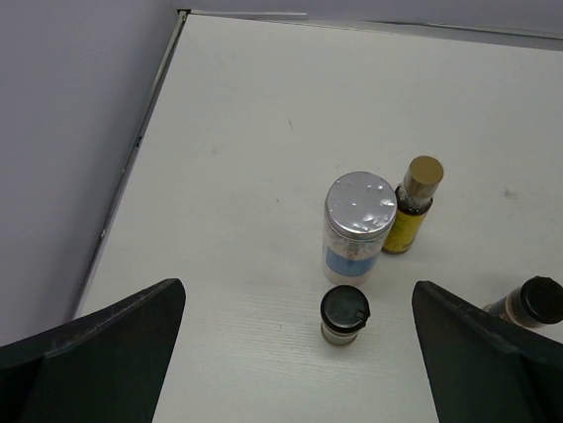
- remaining end effector advance to the brown cap at (425, 173), in centimeters? Return JSON.
- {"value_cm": 16.1}
- Left or right of the gripper: the brown cap at (425, 173)? Return JSON.
- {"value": "right"}
- Tell me how much farther the gripper must advance to line up with the wide silver-lidded jar at (361, 207). Measure in centimeters. Return JSON.
- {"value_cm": 13.2}
- Operator check: the wide silver-lidded jar at (361, 207) left or right of TCP? Return JSON.
- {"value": "right"}
